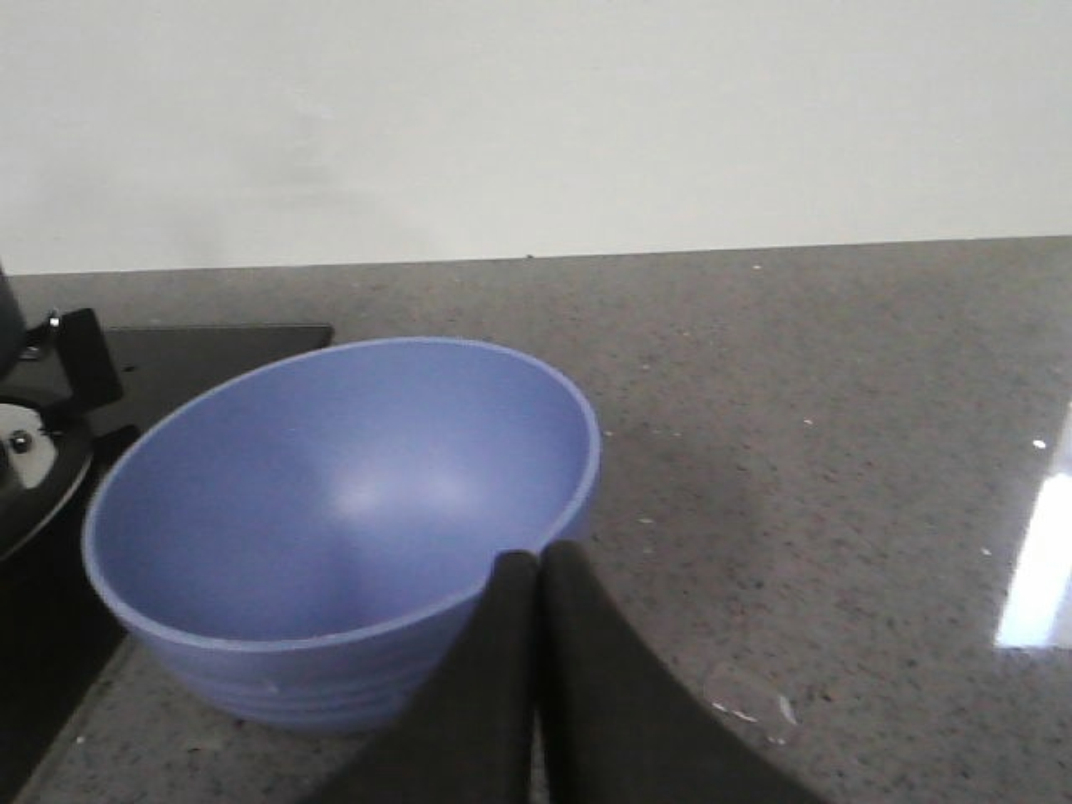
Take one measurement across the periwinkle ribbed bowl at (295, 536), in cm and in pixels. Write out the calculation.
Physical span ≈ 14.6 cm
Edge pixels: (170, 669), (506, 349)
Span in pixels = √((506 - 170)² + (669 - 349)²) = 464 px
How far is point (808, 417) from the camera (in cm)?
36.7
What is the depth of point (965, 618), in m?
0.266
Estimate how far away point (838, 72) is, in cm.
49.2
